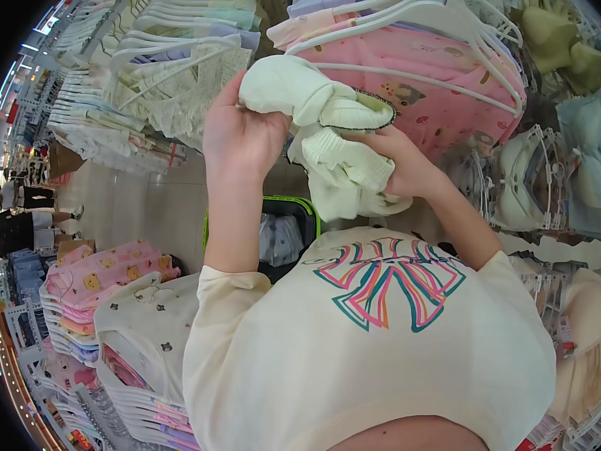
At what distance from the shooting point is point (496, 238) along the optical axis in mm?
253

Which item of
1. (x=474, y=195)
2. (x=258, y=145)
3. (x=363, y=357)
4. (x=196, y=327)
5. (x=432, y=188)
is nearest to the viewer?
(x=363, y=357)

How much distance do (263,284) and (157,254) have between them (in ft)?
3.056

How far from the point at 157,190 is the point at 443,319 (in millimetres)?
1991

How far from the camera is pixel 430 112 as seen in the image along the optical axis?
0.337 m

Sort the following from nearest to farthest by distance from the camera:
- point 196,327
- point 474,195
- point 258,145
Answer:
point 258,145
point 196,327
point 474,195

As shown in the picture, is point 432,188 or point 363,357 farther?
point 432,188

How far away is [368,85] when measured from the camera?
323 mm

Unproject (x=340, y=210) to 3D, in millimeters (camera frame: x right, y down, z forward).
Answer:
(47, -17, 267)

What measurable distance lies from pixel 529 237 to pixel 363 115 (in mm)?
1162

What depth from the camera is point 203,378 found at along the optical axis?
15.6 centimetres

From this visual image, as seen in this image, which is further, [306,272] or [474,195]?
[474,195]

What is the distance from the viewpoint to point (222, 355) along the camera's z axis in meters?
0.175

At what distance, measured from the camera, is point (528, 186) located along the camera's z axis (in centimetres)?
44.4

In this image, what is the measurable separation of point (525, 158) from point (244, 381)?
811 millimetres

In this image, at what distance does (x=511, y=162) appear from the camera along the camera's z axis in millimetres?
435

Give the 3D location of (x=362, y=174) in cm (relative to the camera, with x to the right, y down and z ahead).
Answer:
(5.3, -4.4, 19.2)

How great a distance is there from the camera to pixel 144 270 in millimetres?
835

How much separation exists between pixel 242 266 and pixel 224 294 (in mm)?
42

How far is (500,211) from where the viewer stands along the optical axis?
0.509 meters

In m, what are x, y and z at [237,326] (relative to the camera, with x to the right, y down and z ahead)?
(-0.065, 0.099, 0.209)

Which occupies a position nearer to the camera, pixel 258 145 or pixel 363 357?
pixel 363 357

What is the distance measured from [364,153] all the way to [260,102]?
9.3cm
